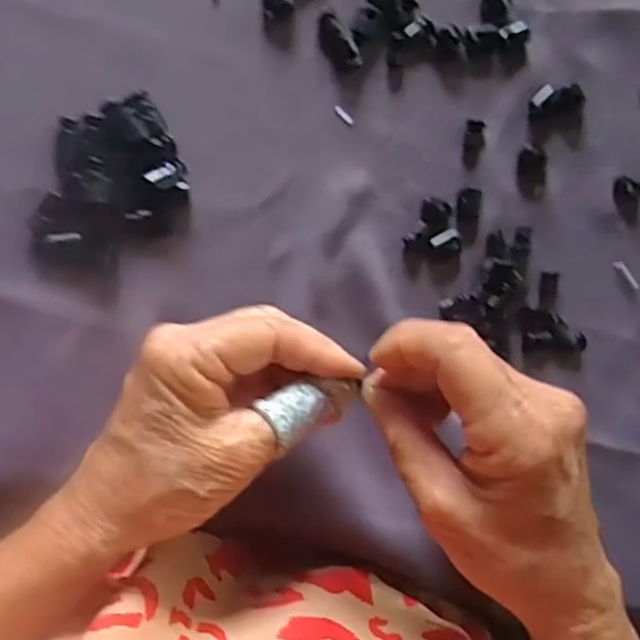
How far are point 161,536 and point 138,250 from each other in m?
0.13

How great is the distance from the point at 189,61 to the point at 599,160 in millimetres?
210

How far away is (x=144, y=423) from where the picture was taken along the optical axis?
0.24 metres

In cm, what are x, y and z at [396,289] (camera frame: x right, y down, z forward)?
(3.8, -1.5, 33.0)

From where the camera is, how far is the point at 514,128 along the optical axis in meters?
0.33

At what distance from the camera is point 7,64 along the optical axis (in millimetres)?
303

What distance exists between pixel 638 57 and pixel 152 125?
245mm

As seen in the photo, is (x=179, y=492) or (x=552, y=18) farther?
(x=552, y=18)

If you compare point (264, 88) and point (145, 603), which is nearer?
point (145, 603)

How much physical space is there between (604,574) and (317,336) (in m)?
0.14

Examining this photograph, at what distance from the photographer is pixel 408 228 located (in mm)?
329

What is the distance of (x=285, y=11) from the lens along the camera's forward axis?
0.31m

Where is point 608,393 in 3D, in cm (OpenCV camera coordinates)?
(15.1, 3.8, 34.8)

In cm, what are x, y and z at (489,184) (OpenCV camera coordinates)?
(8.5, -6.8, 33.1)

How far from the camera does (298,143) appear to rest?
323mm

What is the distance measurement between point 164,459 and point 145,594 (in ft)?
0.19

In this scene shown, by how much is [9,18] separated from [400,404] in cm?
24.6

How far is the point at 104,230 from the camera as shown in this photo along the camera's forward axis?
1.002 feet

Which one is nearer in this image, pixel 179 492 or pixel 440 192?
pixel 179 492

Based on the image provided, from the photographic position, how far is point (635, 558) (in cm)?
36.3

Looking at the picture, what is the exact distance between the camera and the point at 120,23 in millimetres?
310
